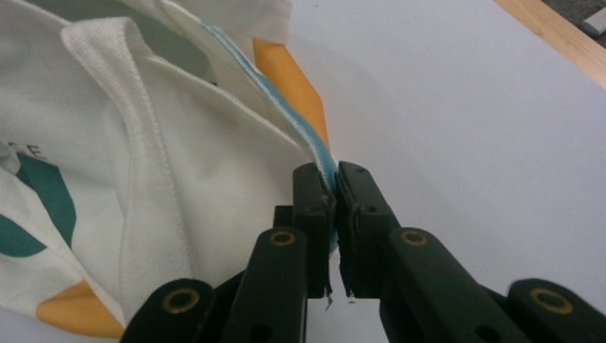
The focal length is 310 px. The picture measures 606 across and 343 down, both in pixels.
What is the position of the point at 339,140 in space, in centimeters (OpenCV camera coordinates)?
(2.7, -2.2, 23.0)

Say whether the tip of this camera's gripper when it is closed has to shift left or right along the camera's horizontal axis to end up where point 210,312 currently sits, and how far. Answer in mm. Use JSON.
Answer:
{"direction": "left", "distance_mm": 25}

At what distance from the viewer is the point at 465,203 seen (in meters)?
0.213

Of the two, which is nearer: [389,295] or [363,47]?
[389,295]

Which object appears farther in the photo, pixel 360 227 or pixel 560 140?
pixel 560 140

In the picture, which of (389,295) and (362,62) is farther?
(362,62)

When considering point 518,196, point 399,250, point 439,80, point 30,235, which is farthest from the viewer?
point 439,80

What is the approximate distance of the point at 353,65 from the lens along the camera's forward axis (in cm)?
25.3

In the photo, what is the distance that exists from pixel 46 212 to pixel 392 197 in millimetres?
222

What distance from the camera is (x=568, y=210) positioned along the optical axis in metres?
0.210

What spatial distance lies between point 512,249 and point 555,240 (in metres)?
0.030

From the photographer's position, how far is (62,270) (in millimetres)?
178

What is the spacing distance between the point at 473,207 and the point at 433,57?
4.97 inches

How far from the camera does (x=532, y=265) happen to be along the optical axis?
7.82 inches

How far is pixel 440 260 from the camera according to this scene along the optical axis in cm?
6.3

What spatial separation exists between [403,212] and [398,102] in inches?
3.41

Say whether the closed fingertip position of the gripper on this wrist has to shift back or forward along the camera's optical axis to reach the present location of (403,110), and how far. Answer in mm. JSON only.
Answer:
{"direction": "forward", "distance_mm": 125}

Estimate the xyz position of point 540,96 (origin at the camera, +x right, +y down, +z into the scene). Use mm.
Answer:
(186, -58, 241)

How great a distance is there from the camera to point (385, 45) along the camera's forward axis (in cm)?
26.0

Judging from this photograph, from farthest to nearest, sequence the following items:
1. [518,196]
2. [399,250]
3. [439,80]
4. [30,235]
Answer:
[439,80] > [518,196] > [30,235] > [399,250]

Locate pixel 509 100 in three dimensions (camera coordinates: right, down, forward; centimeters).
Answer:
(16.1, -5.5, 23.9)

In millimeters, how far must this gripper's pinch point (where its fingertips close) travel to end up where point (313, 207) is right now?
32

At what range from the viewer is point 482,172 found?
220mm

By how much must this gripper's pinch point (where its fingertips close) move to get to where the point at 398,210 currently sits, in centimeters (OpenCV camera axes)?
(5.6, 2.1, 9.9)

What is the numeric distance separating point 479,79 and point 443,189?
101mm

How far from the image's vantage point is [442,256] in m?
0.064

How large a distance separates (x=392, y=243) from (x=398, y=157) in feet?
0.542
